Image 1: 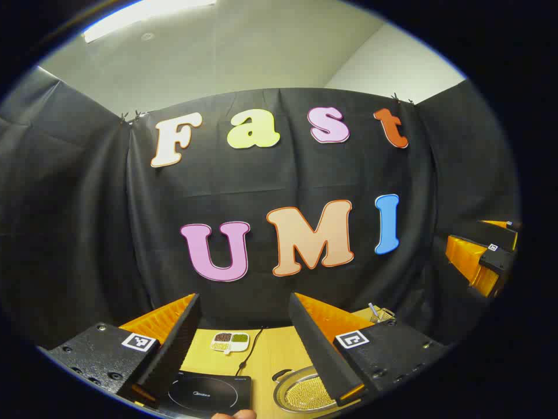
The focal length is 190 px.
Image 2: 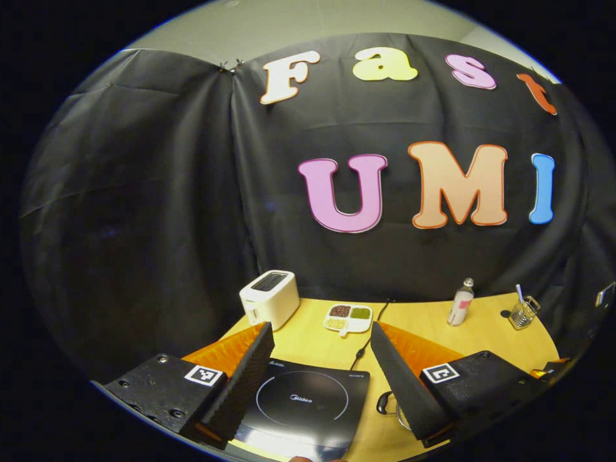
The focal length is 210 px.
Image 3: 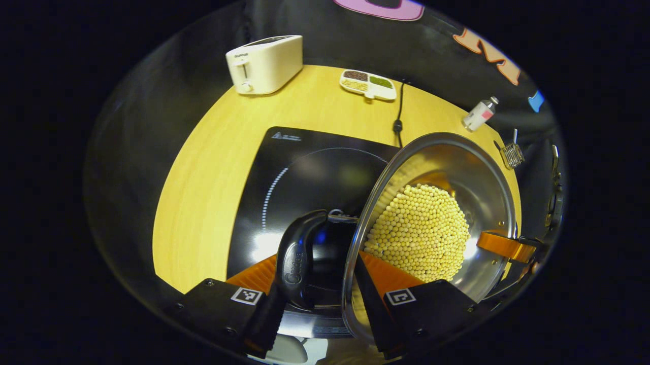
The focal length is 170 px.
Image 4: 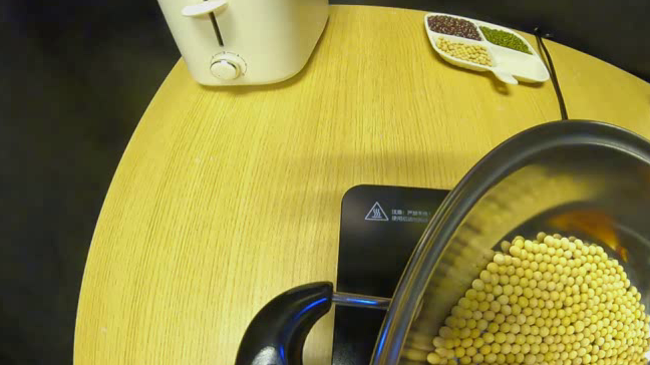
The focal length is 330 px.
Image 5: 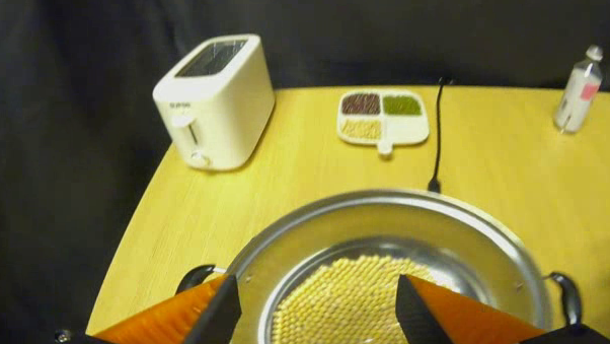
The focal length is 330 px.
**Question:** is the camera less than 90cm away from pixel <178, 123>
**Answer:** yes

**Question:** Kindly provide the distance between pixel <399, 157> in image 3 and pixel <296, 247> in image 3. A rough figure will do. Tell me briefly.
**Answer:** Around 10cm.

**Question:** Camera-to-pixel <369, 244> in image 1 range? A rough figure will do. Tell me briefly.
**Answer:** It's 75cm away.

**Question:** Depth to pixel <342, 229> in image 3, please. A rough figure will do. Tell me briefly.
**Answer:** Maybe 18cm.

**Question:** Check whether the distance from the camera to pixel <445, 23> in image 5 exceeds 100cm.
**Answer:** no

